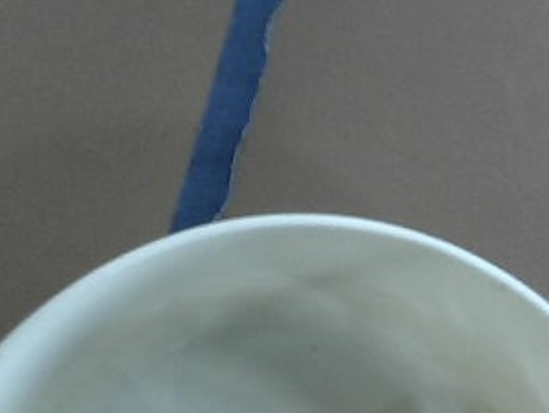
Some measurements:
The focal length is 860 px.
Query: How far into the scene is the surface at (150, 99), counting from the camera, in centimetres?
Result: 18.3 cm
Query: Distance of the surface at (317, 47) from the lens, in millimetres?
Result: 186 mm
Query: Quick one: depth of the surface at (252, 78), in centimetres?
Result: 18.3 cm
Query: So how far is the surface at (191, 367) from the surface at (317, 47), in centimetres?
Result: 7.2 cm
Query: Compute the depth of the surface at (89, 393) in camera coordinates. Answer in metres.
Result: 0.162 m
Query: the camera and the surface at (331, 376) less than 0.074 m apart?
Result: No
